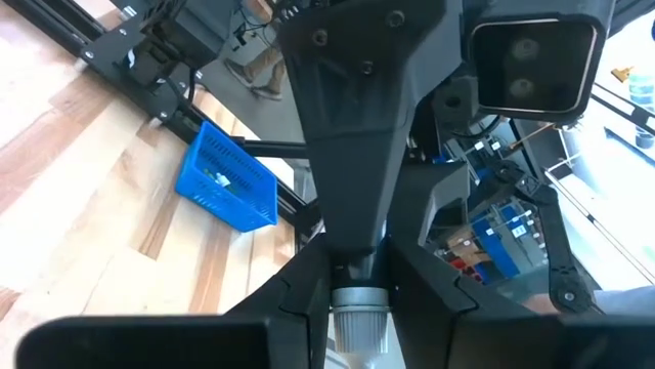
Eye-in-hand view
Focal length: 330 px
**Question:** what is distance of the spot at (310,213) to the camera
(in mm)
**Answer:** 650 millimeters

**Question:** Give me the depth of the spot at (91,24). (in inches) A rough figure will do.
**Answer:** 18 inches

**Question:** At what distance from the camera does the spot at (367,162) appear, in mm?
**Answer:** 95 millimeters

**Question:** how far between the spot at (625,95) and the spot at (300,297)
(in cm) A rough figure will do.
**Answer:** 330 centimeters

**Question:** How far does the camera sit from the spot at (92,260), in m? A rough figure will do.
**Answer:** 0.31 meters

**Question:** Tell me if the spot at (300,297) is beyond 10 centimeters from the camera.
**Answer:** nope

